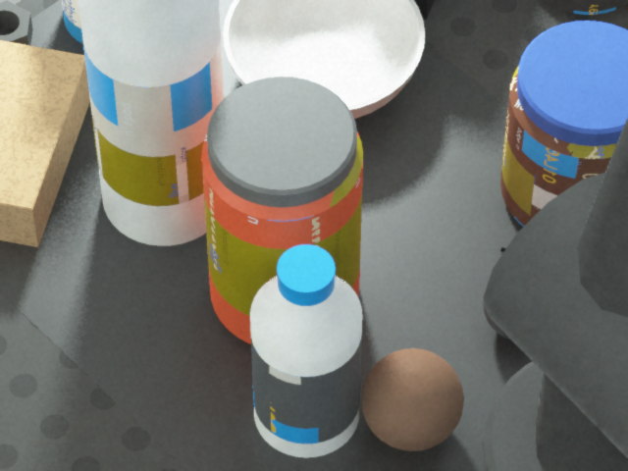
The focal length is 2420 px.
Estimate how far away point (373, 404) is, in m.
1.322
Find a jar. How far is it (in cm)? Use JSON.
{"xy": [563, 113], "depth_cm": 135.0}
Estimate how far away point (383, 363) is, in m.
1.329
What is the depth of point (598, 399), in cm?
117.7
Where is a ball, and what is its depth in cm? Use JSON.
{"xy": [412, 399], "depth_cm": 131.1}
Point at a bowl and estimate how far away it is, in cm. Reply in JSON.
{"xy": [329, 45], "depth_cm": 151.8}
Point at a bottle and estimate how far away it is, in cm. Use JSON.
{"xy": [306, 355], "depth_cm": 126.8}
